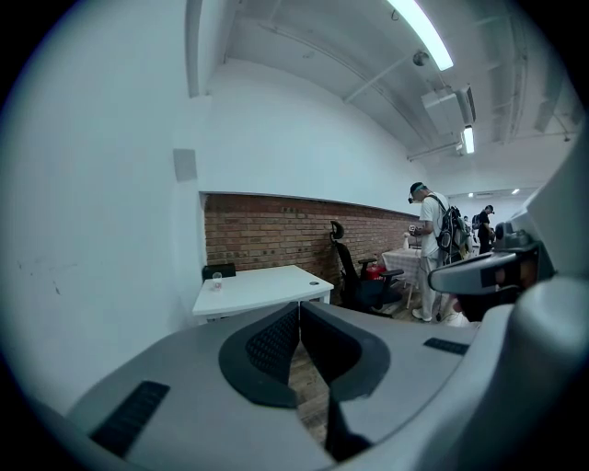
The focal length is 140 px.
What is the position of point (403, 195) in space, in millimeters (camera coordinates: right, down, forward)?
(2052, -746, 2219)

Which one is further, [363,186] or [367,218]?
[367,218]

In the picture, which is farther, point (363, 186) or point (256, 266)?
point (363, 186)

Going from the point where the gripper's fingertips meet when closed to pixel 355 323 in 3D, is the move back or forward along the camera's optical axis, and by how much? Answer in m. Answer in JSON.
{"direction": "back", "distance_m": 0.047}

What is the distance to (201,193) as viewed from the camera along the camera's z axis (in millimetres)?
943

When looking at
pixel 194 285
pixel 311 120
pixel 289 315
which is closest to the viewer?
pixel 289 315

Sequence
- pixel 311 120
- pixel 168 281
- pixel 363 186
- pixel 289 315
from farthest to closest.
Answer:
pixel 363 186 > pixel 311 120 > pixel 168 281 > pixel 289 315

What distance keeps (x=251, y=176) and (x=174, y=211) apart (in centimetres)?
63.4

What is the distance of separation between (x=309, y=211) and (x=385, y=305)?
5.379 feet

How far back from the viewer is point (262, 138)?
1.079 m

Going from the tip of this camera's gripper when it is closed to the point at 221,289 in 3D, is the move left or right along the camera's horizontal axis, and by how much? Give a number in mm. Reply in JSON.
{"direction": "left", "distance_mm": 468}

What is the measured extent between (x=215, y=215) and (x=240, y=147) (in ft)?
1.993

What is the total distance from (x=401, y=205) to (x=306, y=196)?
2054 millimetres

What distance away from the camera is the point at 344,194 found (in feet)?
4.905

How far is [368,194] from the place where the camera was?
5.573ft

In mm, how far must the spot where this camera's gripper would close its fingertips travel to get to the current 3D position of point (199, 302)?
760

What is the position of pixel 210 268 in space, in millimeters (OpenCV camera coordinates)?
(-664, 262, 970)

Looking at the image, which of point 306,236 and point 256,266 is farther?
point 306,236

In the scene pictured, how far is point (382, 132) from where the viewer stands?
199.8cm

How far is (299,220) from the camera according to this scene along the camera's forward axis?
141.3 centimetres

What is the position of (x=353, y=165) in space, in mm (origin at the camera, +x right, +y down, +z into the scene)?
(731, -877, 1577)

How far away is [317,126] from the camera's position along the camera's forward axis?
1.345 meters

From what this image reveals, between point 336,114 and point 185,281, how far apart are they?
244.2 cm

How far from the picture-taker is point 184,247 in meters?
0.810

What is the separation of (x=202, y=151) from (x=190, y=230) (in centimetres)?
62.2

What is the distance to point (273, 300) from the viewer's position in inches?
26.91

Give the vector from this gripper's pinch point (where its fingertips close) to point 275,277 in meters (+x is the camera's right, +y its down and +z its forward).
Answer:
(-0.161, 0.273, 0.917)
